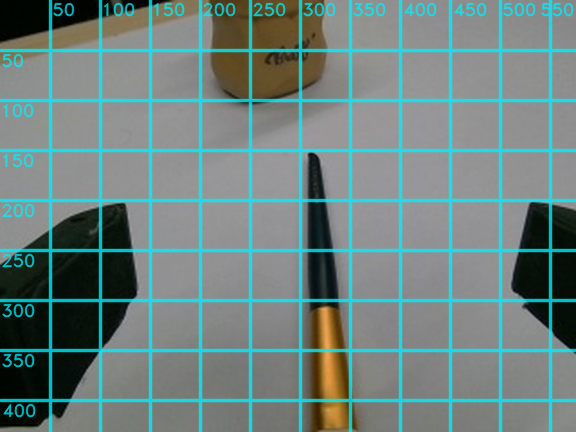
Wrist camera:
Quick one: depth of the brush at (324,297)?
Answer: 6.5 inches.
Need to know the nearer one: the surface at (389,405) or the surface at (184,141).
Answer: The surface at (389,405).
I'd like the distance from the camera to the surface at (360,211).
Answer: 8.3 inches.
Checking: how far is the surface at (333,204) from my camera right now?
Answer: 8.4 inches.
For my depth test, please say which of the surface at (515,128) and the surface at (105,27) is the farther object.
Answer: The surface at (105,27).
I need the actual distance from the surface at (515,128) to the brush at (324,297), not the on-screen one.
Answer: 7.2 inches.
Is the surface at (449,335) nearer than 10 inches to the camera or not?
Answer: Yes.
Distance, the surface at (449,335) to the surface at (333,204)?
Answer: 3.4 inches.
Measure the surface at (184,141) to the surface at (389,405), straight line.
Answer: 7.6 inches.
